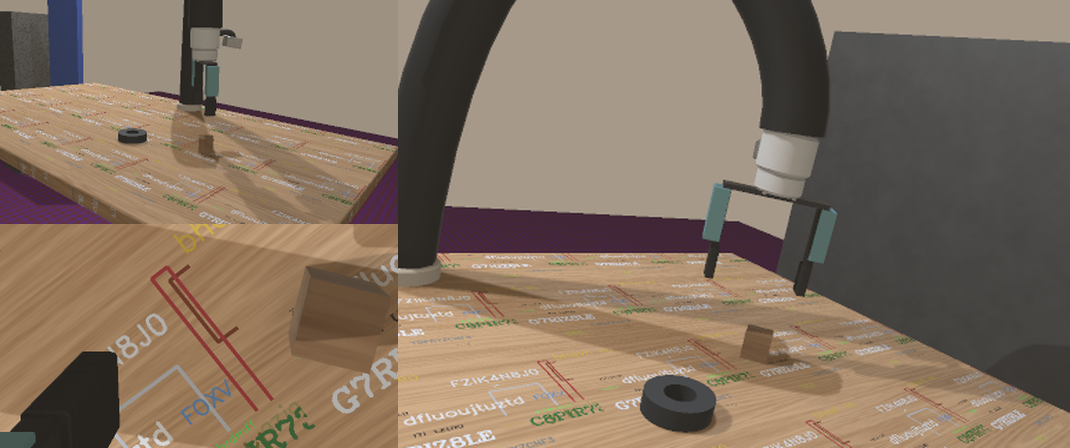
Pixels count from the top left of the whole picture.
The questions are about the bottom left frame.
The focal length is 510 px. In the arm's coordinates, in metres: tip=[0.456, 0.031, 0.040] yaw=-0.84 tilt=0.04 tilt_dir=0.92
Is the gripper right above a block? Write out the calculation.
Block: pixel (337, 319)
Where the gripper would land: (283, 315)
Error right in the picture: about 0.021 m
Error up in the picture: about 0.007 m
Picture right, in the arm's axes = (cos(yaw), sin(yaw)) = (cos(-0.84), sin(-0.84)) = (0.667, -0.745)
Picture up, in the arm's axes = (-sin(yaw), cos(yaw)) = (0.745, 0.667)
Move = error right * picture right + error up * picture up = 0.021 * (0.667, -0.745) + 0.007 * (0.745, 0.667) = (0.019, -0.011) m
New position = tip + move = (0.456, 0.031) + (0.019, -0.011) = (0.475, 0.020) m
Distance to move = sqrt(0.019^2 + (-0.011)^2) = 0.022 m
Lined up (within 0.02 m)? 0.022 >= 0.02, so no
